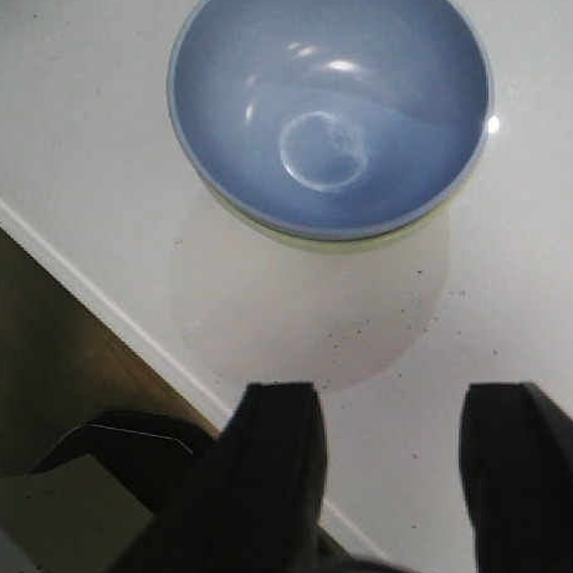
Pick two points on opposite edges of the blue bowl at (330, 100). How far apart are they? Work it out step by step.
Actual span: about 13.2 cm
Edges: (170, 111), (487, 111)
Span in pixels = 487 - 170 = 317 px
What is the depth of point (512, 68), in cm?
34.8
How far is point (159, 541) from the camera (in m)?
0.077
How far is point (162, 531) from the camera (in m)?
0.078
